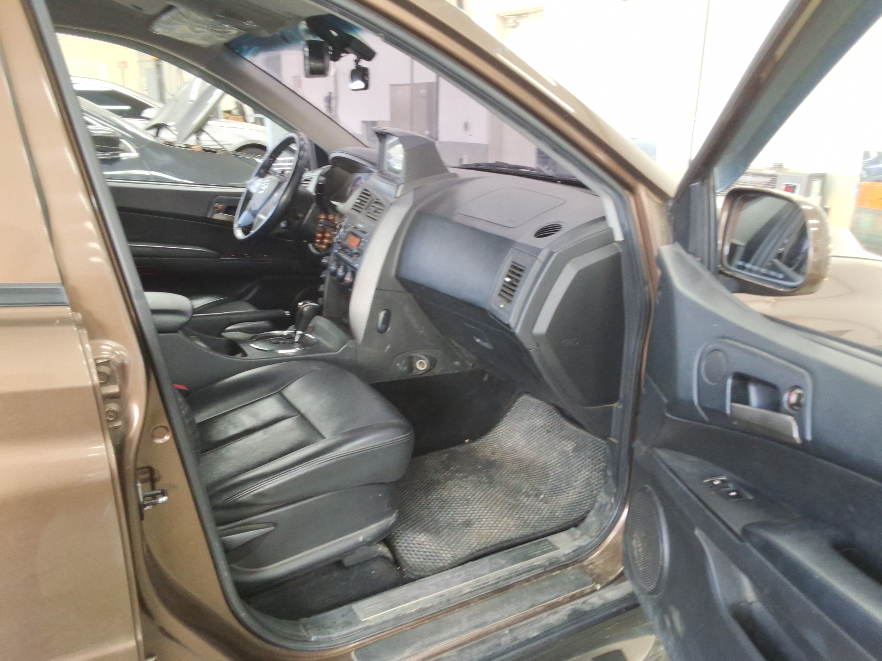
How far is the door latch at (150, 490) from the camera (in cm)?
112.0
